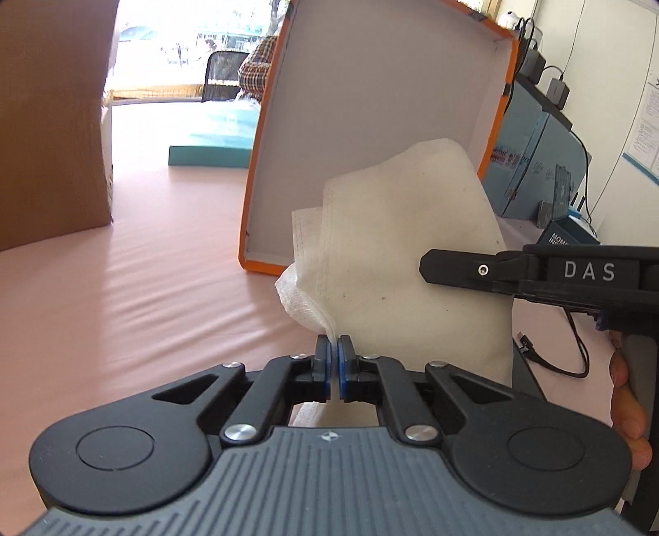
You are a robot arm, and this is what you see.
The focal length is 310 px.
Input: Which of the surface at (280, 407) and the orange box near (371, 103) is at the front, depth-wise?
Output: surface at (280, 407)
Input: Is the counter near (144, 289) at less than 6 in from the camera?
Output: No.
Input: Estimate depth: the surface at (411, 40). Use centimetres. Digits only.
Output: 21
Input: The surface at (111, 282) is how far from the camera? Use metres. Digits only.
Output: 0.23
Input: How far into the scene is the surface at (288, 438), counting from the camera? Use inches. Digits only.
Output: 2
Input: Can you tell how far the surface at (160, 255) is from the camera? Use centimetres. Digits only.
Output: 27
